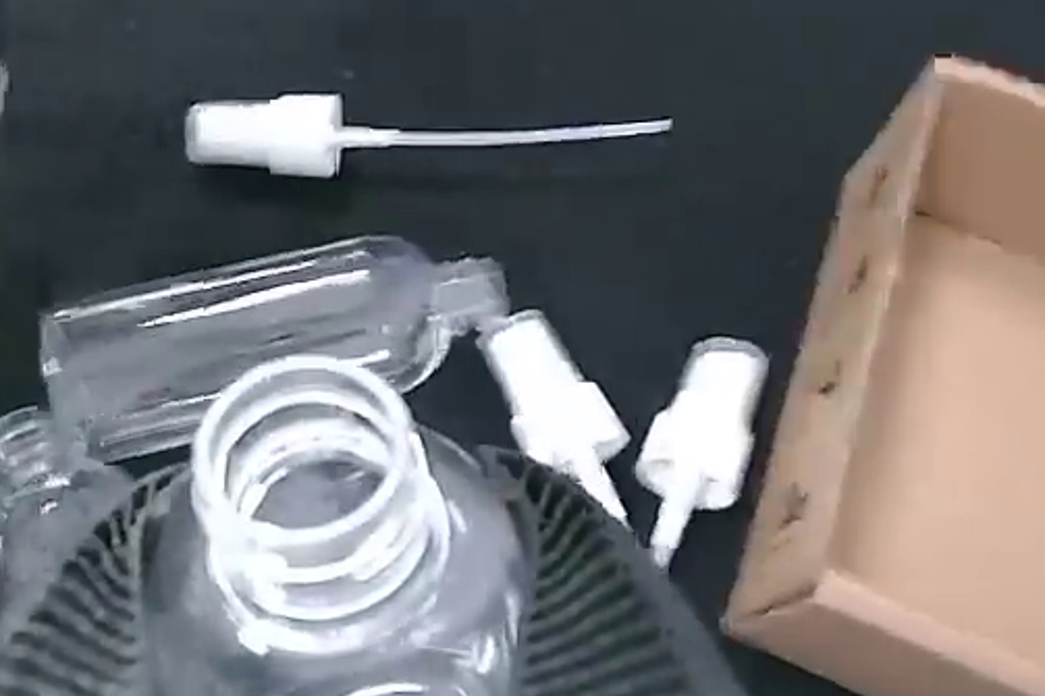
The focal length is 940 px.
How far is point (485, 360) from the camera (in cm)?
25.5
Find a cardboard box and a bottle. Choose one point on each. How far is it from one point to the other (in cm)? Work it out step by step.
Cardboard box: at (904, 572), depth ≈ 23.6 cm
Bottle: at (138, 358), depth ≈ 23.7 cm
Offset in the image plane ≈ 19.9 cm
Depth offset = 23.7 - 23.6 = 0.1 cm
Distance = √(offset in the image plane² + depth offset²) = √(19.9² + 0.1²) = 19.9 cm
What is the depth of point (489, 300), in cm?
25.1
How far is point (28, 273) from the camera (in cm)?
26.2
